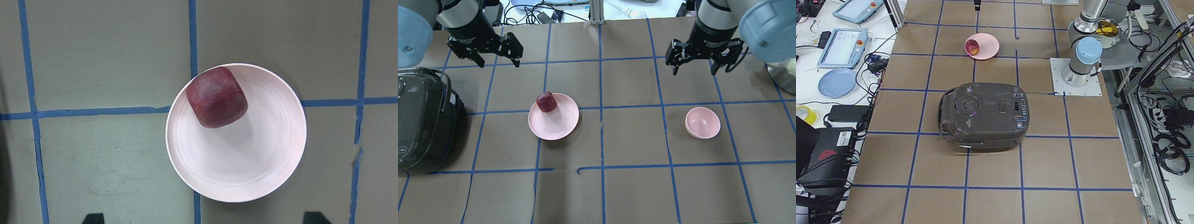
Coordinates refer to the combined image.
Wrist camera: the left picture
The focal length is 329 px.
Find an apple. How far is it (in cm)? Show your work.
Location: (215, 97)
Endpoints: (203, 73), (229, 123)
Apparent size = √((229 − 203)² + (123 − 73)²) = 56 px
Physical size ≈ 7.2 cm
Distance = focal length × physical size / apparent size = 329 × 7.2 / 56 = 42.3 cm
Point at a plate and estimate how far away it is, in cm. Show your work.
Location: (243, 165)
Endpoints: (173, 165), (300, 101)
Apparent size = √((300 − 173)² + (165 − 101)²) = 142 px
Physical size ≈ 19.6 cm
Distance = focal length × physical size / apparent size = 329 × 19.6 / 142 = 45.4 cm
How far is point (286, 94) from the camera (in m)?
0.454
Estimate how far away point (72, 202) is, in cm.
51.0
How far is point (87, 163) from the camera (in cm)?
49.8
